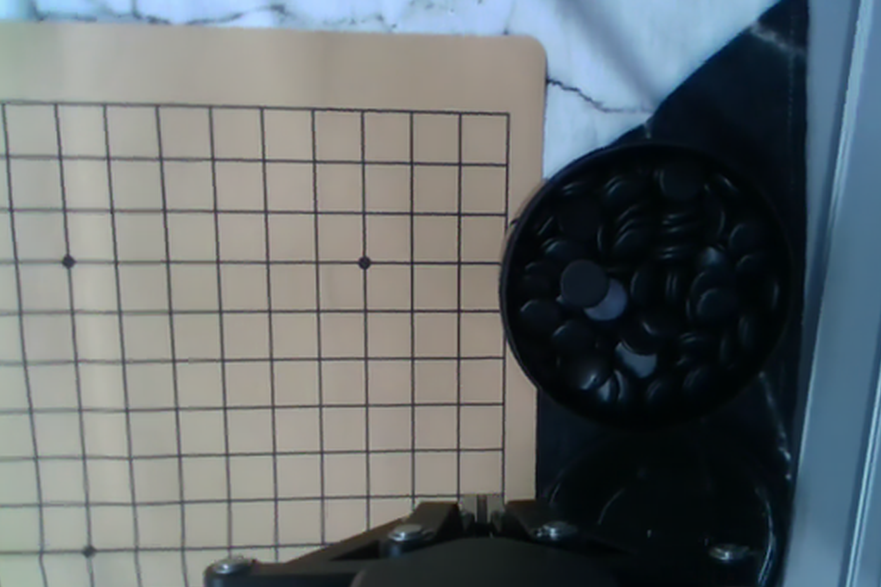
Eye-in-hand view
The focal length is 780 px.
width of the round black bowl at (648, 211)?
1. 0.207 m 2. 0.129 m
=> 2
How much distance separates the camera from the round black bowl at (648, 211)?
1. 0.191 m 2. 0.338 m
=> 2
